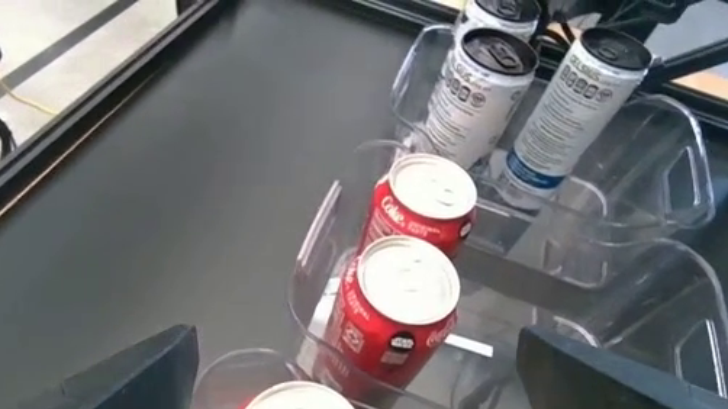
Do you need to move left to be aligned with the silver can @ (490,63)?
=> No
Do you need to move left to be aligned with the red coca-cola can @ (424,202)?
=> No
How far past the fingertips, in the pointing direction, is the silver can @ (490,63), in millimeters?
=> 241
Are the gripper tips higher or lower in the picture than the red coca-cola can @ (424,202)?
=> Lower
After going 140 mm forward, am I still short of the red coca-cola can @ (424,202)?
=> Yes
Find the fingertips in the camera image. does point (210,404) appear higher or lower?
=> Lower
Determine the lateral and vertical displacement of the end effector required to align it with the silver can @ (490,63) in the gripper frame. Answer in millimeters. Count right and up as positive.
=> (100, 76)
